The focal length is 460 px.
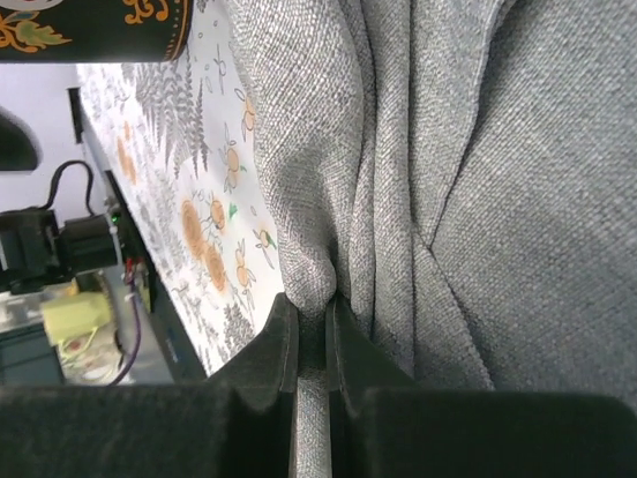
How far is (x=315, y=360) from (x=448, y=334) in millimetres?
39

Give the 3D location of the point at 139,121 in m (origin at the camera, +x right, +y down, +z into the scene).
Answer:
(-0.146, -0.095, 0.370)

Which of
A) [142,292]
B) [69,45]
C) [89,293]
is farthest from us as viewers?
[89,293]

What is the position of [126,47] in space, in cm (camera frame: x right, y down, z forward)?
(-9.6, -9.5, 22.6)

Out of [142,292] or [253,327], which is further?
[142,292]

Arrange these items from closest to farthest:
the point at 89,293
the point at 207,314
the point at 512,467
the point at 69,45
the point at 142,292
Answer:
1. the point at 512,467
2. the point at 69,45
3. the point at 207,314
4. the point at 142,292
5. the point at 89,293

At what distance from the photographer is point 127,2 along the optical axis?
206 mm

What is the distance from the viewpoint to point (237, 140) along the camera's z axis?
0.210 m

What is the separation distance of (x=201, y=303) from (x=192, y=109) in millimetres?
135

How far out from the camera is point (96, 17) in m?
0.204

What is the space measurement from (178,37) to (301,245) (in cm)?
16.1

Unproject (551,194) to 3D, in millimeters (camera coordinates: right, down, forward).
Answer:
(45, -9, 87)

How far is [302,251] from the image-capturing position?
0.430 feet

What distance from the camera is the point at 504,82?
0.299 ft

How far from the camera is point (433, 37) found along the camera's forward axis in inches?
3.99

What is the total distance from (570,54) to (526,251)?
3.8 centimetres

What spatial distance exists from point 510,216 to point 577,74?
0.030 metres

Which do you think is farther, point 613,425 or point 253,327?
point 253,327

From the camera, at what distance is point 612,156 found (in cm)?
7.7

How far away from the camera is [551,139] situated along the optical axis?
85mm

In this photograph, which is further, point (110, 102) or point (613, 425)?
point (110, 102)

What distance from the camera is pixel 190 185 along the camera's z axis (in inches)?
11.14
